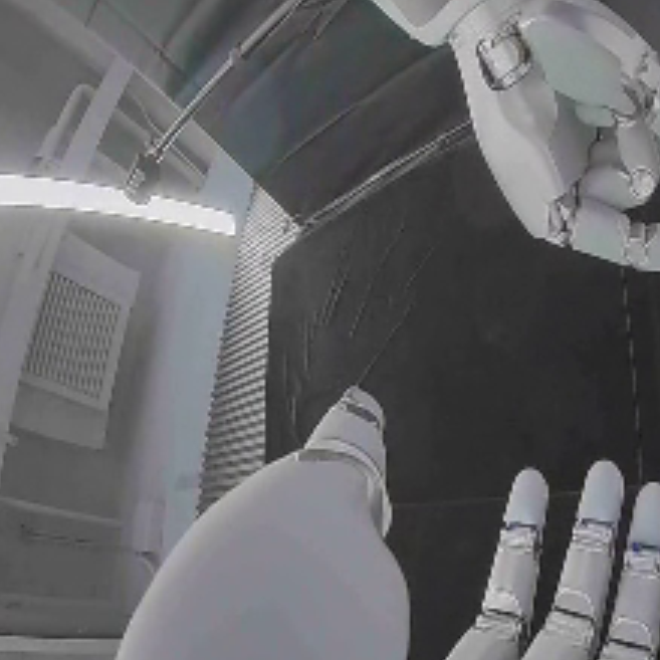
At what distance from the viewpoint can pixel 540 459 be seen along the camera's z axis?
65.7 centimetres

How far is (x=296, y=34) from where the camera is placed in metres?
1.111

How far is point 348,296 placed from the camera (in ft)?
4.043

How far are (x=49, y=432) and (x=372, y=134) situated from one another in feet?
6.319

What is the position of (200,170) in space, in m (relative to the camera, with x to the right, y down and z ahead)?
(-0.805, -0.810, 2.535)

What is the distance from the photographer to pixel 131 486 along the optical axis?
2150mm

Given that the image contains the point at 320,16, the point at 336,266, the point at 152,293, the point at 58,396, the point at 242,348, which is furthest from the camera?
the point at 152,293

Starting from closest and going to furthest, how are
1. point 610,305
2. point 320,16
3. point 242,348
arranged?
point 610,305 → point 320,16 → point 242,348

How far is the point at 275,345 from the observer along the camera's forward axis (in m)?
1.501

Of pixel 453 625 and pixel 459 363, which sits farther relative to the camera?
pixel 459 363

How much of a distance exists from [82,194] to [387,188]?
1194mm

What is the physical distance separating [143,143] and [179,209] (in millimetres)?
1025

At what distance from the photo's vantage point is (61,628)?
5.413 feet

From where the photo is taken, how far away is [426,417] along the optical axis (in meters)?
0.899

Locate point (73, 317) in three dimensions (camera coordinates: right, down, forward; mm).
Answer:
(-1392, -120, 2086)

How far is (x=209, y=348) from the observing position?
2.187 m

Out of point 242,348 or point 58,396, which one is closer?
point 242,348

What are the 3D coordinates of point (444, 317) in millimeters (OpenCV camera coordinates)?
(261, -28, 933)

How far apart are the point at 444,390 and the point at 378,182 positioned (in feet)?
2.252

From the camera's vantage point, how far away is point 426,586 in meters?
0.771

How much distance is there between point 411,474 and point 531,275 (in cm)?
43.9

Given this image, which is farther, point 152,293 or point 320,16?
point 152,293

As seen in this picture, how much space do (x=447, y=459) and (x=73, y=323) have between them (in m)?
2.086
